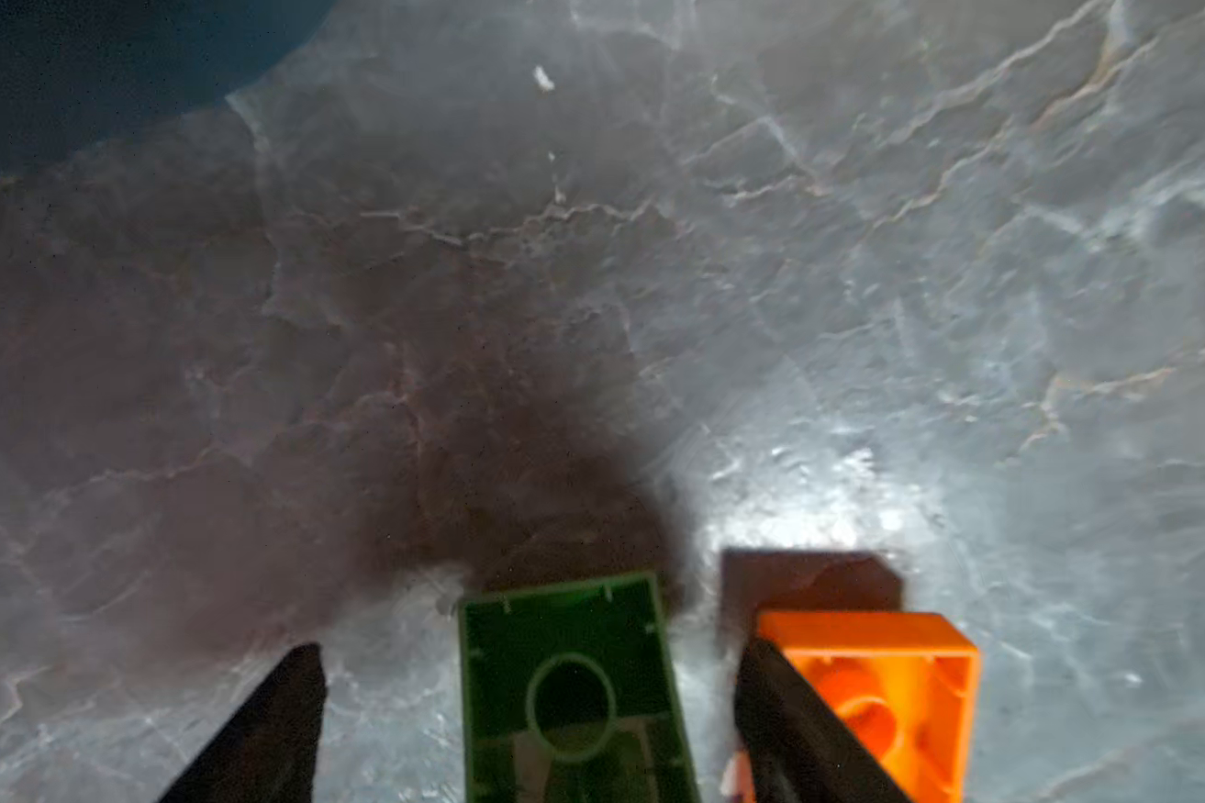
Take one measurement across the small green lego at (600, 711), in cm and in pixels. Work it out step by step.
True span ≈ 3.2 cm
Edges: (464, 731), (677, 701)
Apparent span = √((677 - 464)² + (731 - 701)²) = 215 px
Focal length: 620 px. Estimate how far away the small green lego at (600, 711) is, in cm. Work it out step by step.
Distance from the camera = focal length × true span / apparent span = 620 × 3.2 / 215 = 9.2 cm
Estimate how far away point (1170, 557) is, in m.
0.11
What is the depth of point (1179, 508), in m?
0.11
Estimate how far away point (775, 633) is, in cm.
10.0
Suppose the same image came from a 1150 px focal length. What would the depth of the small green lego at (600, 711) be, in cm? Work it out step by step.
Distance from the camera = focal length × true span / apparent span = 1150 × 3.2 / 215 = 17.1 cm
